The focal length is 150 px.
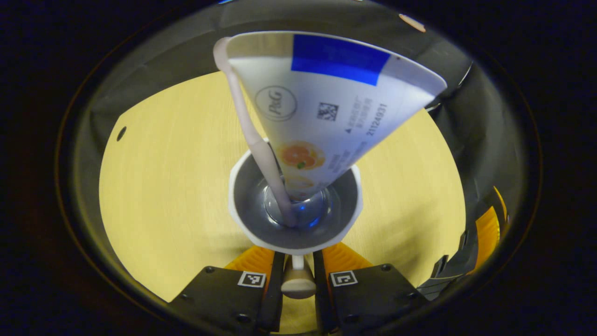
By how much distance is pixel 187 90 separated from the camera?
0.827 feet

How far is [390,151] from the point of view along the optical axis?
0.27 meters

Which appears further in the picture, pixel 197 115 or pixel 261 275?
pixel 197 115

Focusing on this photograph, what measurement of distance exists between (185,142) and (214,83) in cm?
20.0

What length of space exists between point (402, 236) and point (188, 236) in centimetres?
37.0

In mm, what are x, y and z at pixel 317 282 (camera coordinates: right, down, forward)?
(11, 76, 67)

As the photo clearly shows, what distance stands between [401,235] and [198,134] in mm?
433

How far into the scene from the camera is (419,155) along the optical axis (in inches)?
11.02

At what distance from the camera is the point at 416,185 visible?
0.821 ft

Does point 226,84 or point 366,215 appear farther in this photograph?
point 226,84

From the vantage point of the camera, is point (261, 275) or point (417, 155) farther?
point (417, 155)

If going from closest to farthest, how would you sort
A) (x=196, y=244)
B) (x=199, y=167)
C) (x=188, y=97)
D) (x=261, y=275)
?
(x=261, y=275) → (x=196, y=244) → (x=199, y=167) → (x=188, y=97)

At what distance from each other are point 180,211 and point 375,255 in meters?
0.33

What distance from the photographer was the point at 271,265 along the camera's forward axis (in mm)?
86

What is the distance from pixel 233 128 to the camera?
23.2 centimetres

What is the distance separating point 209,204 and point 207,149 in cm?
10.2

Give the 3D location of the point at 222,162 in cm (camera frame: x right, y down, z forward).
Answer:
(-11.8, -1.9, 21.0)

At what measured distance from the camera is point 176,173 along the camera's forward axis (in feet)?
0.62

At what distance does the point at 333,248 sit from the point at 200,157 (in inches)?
9.33

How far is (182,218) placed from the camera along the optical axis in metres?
0.17

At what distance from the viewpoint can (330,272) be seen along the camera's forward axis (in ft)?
0.25

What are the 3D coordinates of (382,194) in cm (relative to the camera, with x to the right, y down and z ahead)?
(14.7, 4.2, 23.1)

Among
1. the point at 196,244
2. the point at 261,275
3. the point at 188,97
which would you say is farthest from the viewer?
the point at 188,97
